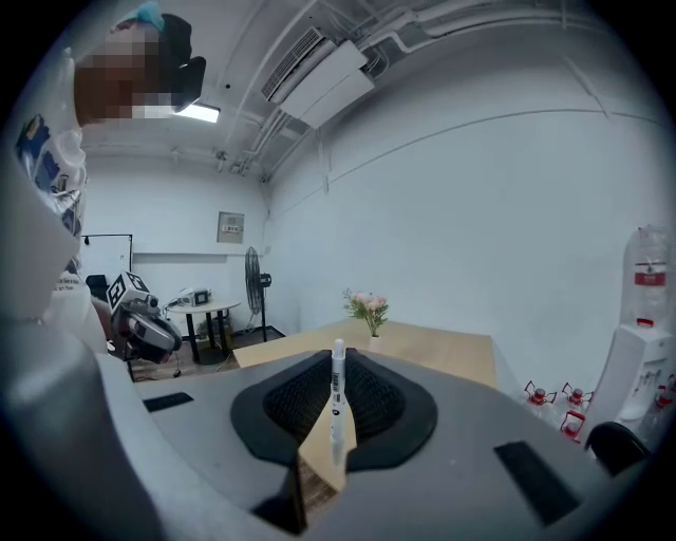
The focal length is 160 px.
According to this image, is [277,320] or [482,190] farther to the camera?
[277,320]

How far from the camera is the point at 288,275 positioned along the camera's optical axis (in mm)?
2206

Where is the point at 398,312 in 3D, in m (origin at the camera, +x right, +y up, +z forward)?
(0.426, -0.306, 1.118)

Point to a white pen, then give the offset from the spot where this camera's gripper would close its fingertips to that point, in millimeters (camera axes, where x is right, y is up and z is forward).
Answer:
(338,389), offset (5, -34, -5)

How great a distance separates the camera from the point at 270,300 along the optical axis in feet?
8.82

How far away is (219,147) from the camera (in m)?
1.66

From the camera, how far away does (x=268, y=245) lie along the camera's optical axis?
267.0 cm

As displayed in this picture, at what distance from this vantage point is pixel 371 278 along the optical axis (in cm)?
128.1

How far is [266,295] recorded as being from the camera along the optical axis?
2.81 m

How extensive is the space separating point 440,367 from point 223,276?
9.511 ft

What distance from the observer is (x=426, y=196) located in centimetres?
95.6

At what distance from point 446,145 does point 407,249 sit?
31.63 inches

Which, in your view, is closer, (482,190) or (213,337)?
(482,190)

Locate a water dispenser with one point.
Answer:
[639, 349]

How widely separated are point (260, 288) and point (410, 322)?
1.49 metres

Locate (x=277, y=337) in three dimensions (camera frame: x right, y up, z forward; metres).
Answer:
(-1.031, -1.091, 2.398)

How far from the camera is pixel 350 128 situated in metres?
1.39

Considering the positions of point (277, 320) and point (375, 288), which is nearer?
point (375, 288)

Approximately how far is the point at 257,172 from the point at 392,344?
319.2cm
